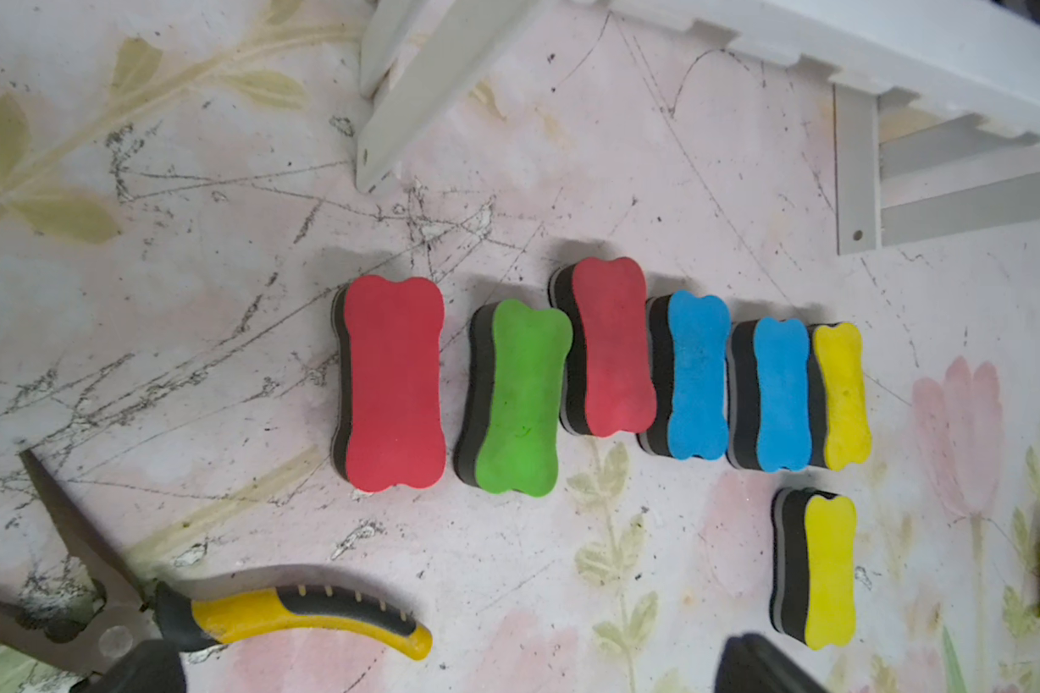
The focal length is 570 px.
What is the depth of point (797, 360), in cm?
28.8
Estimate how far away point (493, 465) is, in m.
0.218
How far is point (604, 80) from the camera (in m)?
0.271
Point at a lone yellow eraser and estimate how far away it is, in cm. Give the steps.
Pixel: (827, 569)
Opposite edges: (773, 568), (854, 568)
Size in the image = 854 - 773 = 81 px
Physical size ≈ 4.1 cm
Depth = focal length * physical size / size in the image = 570 * 4.1 / 81 = 28.9 cm
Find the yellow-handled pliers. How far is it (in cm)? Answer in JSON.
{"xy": [298, 612], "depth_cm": 19.2}
